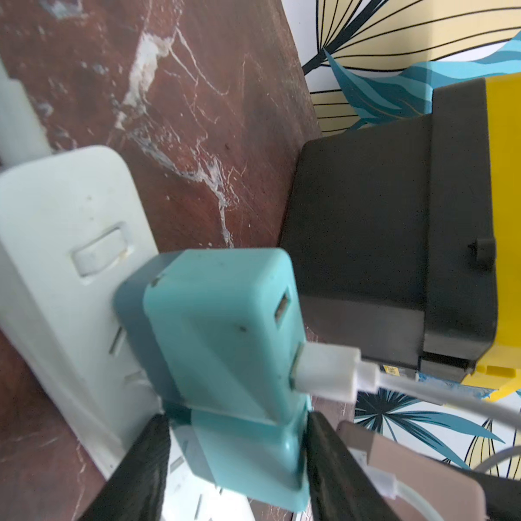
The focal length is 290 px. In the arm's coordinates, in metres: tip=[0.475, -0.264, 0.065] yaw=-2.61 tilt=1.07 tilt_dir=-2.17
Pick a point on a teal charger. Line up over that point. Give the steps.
Teal charger: at (207, 306)
Going straight down, the gripper lands at: (234, 424)
Offset right in the picture ≈ -0.024 m
Offset up in the picture ≈ 0.043 m
Picture right, in the arm's axes = (cos(yaw), sin(yaw)) = (cos(-2.61), sin(-2.61)) = (-0.862, -0.507)
Picture up, in the arm's axes = (-sin(yaw), cos(yaw)) = (0.507, -0.862)
Move = offset right × picture right + offset up × picture up = -0.024 × (-0.862, -0.507) + 0.043 × (0.507, -0.862) = (0.042, -0.025) m
New position = tip + move = (0.475, -0.264) + (0.042, -0.025) = (0.517, -0.289) m
Length of the move = √(0.042² + (-0.025)²) = 0.049 m
Lined up before moving (within 0.02 m)? 0.049 ≥ 0.02, so no
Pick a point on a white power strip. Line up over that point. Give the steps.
White power strip: at (45, 229)
Going straight down, the gripper lands at: (234, 424)
Offset right in the picture ≈ -0.042 m
Offset up in the picture ≈ 0.059 m
Picture right, in the arm's axes = (cos(yaw), sin(yaw)) = (cos(-2.61), sin(-2.61)) = (-0.862, -0.507)
Picture up, in the arm's axes = (-sin(yaw), cos(yaw)) = (0.507, -0.862)
Move = offset right × picture right + offset up × picture up = -0.042 × (-0.862, -0.507) + 0.059 × (0.507, -0.862) = (0.066, -0.030) m
New position = tip + move = (0.475, -0.264) + (0.066, -0.030) = (0.541, -0.294) m
Length of the move = √(0.066² + (-0.030)²) = 0.072 m
Lined up before moving (within 0.02 m)? 0.072 ≥ 0.02, so no
